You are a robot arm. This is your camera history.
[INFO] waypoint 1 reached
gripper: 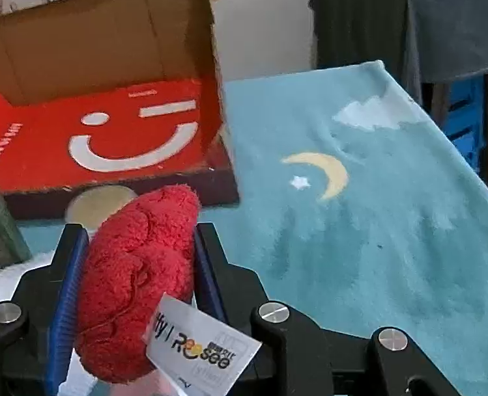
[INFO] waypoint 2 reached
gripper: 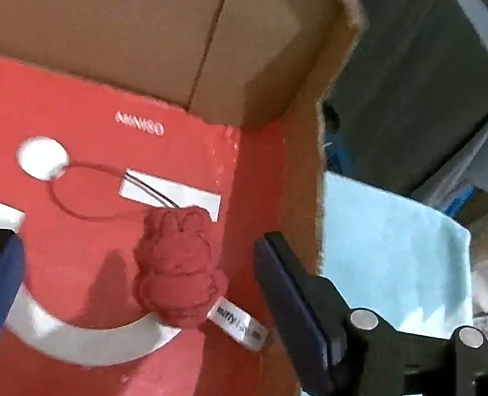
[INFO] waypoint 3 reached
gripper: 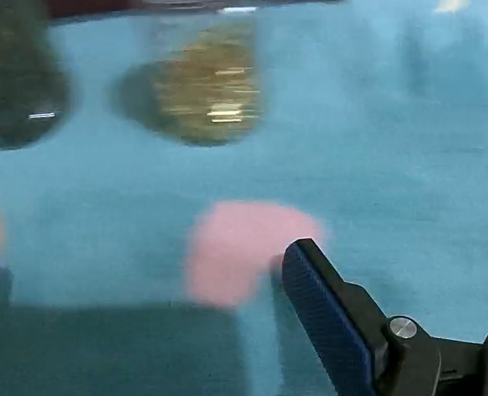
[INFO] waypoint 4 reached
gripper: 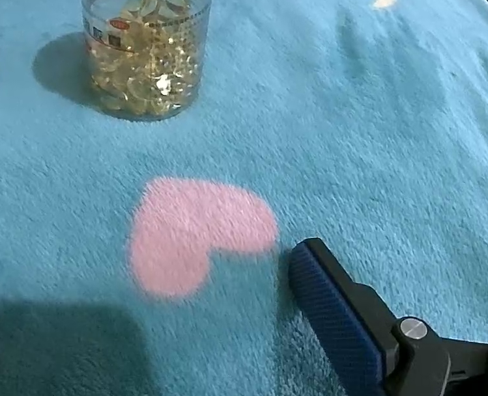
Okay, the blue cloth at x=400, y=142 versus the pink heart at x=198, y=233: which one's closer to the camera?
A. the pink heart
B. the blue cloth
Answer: A
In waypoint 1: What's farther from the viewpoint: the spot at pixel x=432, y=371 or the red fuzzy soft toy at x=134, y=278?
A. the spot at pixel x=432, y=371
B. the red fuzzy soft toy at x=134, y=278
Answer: B
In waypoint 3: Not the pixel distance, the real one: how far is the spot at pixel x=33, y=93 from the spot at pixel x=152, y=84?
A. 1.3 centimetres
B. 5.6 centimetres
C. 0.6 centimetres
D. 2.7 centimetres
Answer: B
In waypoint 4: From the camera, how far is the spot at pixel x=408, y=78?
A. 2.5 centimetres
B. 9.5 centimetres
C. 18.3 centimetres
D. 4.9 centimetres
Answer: C
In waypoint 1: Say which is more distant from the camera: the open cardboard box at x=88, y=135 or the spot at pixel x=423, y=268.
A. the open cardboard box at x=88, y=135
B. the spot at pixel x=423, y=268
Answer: A
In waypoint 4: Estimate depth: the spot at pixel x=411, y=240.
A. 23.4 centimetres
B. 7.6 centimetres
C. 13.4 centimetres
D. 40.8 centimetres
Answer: C
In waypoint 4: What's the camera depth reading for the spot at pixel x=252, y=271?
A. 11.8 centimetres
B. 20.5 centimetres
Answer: A
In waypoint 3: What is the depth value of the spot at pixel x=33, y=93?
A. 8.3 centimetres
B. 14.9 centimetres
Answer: B
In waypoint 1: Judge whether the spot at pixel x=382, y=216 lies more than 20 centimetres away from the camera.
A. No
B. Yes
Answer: B
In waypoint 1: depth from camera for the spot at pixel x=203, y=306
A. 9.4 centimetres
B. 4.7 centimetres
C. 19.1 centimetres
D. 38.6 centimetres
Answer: A
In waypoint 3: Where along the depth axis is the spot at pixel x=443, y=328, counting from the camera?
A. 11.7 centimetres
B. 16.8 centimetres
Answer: A
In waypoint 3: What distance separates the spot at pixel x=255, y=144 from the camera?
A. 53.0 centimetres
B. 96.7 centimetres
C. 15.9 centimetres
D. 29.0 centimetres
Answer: C
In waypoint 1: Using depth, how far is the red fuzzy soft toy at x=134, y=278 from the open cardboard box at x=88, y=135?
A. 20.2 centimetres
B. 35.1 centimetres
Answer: B
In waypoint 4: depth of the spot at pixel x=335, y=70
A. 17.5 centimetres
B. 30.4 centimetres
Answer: A
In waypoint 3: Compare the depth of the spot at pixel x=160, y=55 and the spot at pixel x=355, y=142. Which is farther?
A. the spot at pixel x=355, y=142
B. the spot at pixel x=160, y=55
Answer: A
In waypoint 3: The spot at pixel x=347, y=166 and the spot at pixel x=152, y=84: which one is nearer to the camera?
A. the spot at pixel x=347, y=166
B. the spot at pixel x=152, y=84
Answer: A
